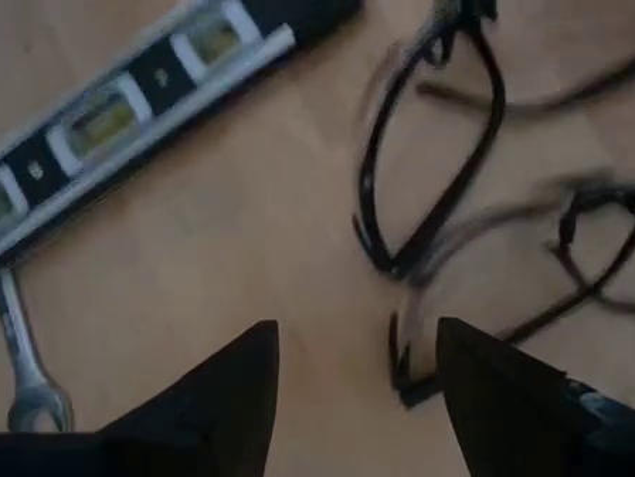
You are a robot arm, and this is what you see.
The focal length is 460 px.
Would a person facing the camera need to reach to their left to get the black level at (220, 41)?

no

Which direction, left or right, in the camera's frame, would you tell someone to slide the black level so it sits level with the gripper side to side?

right

